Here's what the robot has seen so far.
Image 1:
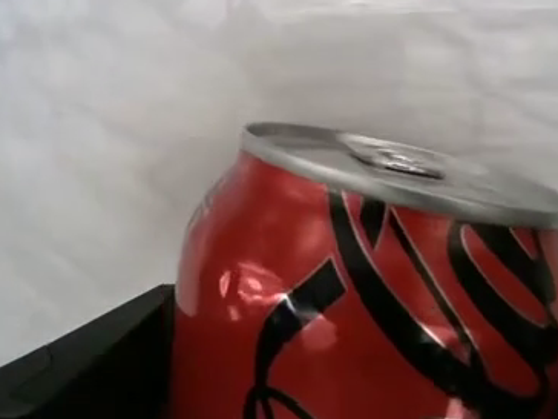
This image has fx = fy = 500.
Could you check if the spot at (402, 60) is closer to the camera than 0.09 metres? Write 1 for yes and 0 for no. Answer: 0
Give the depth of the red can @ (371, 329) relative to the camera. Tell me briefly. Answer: Around 0.072 metres.
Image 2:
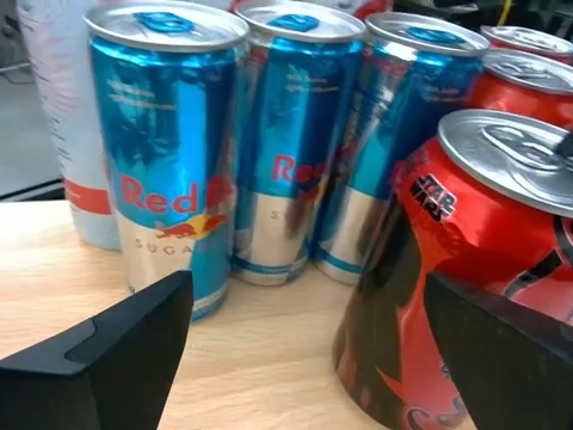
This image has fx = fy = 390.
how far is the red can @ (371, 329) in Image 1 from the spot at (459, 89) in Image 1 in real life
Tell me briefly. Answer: Around 0.069 metres, point to point.
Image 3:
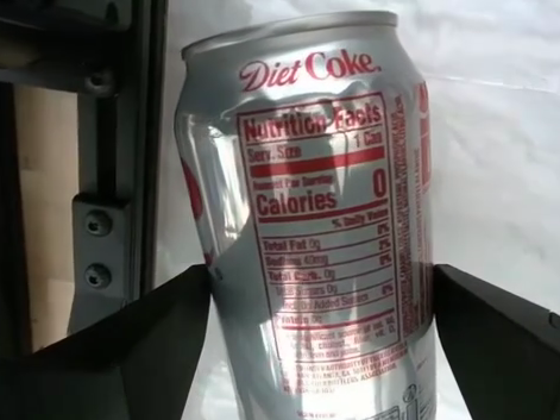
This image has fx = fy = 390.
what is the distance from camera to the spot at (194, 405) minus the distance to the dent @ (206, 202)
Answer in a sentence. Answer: It's 0.091 metres farther away.
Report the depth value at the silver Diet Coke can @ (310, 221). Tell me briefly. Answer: Close to 0.079 metres.
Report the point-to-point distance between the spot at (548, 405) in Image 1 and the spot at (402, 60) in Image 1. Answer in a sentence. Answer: That's roughly 0.077 metres.
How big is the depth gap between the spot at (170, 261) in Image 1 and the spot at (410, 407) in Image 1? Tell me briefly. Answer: About 0.062 metres.
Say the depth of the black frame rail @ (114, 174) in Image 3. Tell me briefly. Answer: Estimated at 0.125 metres.
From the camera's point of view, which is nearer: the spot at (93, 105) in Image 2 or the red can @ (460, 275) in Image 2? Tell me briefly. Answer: Closer: the red can @ (460, 275) in Image 2
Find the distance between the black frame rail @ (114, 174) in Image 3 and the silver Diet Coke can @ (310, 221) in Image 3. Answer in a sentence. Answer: They're about 0.077 metres apart.
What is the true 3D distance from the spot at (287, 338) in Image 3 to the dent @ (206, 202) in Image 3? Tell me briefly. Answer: Best guess: 0.035 metres.
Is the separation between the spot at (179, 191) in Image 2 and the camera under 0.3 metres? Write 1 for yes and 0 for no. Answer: 1
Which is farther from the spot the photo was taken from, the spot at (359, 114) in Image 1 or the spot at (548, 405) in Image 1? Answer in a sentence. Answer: It would be the spot at (359, 114) in Image 1.
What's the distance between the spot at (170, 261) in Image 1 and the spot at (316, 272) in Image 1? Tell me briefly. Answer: Roughly 0.067 metres in a straight line.
